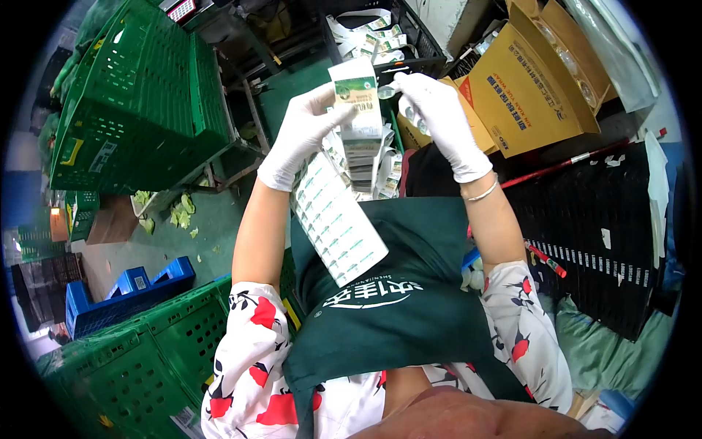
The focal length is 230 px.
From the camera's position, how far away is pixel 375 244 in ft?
0.93

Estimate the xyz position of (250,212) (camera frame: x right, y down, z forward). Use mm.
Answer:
(-138, -7, 302)

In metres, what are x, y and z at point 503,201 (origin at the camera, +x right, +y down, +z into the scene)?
(0.221, -0.023, 0.263)

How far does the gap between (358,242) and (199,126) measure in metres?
0.59

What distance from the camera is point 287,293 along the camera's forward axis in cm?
72.1

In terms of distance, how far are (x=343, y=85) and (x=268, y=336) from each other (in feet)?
1.05

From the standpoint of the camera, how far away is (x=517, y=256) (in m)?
0.28

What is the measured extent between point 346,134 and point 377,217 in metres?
0.28

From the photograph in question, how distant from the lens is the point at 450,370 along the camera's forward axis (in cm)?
16.9

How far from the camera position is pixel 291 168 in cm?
28.3

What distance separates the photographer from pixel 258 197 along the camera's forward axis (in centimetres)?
29.5

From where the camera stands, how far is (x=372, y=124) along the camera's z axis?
0.932 feet

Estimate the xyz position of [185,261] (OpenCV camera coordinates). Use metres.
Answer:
(-1.105, 0.299, 1.236)

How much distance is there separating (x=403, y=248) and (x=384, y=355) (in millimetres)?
342

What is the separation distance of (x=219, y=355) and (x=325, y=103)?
1.128ft

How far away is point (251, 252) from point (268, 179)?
0.11 meters

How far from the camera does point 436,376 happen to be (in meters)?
0.17

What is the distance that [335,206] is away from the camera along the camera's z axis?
289 millimetres
